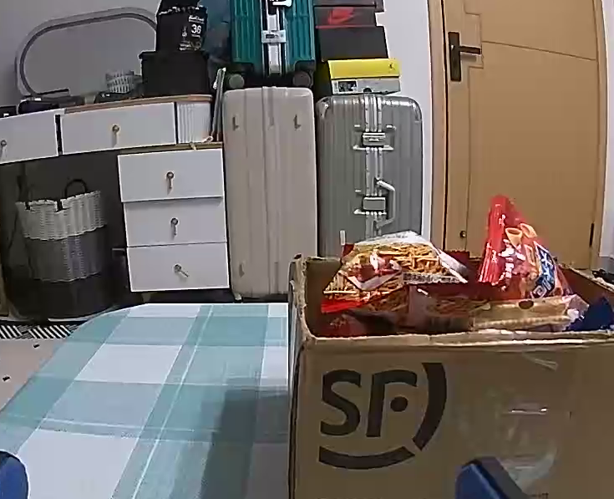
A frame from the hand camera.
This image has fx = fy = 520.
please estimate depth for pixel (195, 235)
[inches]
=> From the lens, pixel (195, 235) is about 74.8 inches away.
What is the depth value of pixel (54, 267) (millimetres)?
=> From the lens, pixel (54, 267) is about 1898 millimetres away.
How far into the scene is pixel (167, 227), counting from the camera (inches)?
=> The distance from the camera to pixel (167, 227) is 74.2 inches.
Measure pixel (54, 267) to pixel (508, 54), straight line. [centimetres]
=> Pixel (508, 54) lies at a distance from pixel (54, 267) of about 254.0 centimetres.
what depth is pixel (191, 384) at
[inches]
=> The distance between the lens and pixel (191, 384) is 16.2 inches.
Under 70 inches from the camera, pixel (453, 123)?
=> No
